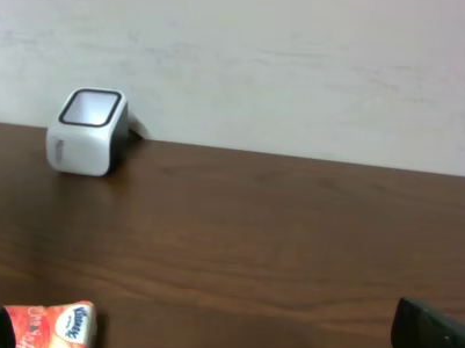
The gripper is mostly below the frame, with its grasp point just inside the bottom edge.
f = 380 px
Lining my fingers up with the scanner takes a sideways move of 14.8 centimeters to the left.
